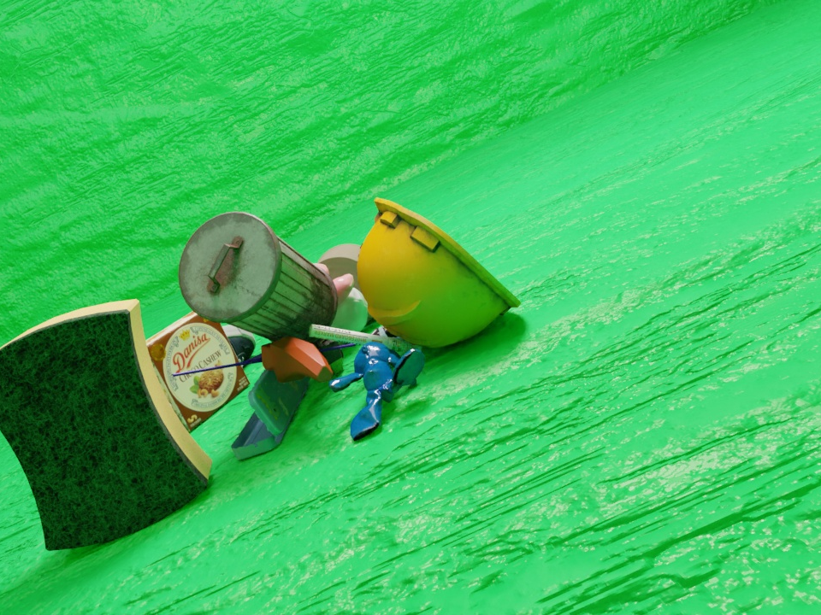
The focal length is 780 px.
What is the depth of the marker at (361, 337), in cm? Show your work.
Edge pixels: (309, 330), (415, 347)
Physical size across the line of sight: about 13.4 cm
Size in the image = sqrt((415 - 309)^2 + (347 - 330)^2) = 107 px
Distance = focal length * physical size / size in the image = 780 * 13.4 / 107 = 97.7 cm
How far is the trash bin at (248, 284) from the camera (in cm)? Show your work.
Edge pixels: (178, 283), (333, 283)
Physical size across the line of sight: about 19.1 cm
Size in the image = 333 - 178 = 155 px
Distance = focal length * physical size / size in the image = 780 * 19.1 / 155 = 96.1 cm
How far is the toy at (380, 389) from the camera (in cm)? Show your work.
Edge pixels: (423, 353), (350, 434)
Physical size across the line of sight: about 12.4 cm
Size in the image = sqrt((423 - 350)^2 + (434 - 353)^2) = 109 px
Distance = focal length * physical size / size in the image = 780 * 12.4 / 109 = 88.7 cm
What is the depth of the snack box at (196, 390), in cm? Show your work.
Edge pixels: (173, 322), (221, 407)
Physical size across the line of sight: about 14.8 cm
Size in the image = sqrt((221 - 173)^2 + (407 - 322)^2) = 98 px
Distance = focal length * physical size / size in the image = 780 * 14.8 / 98 = 117.8 cm
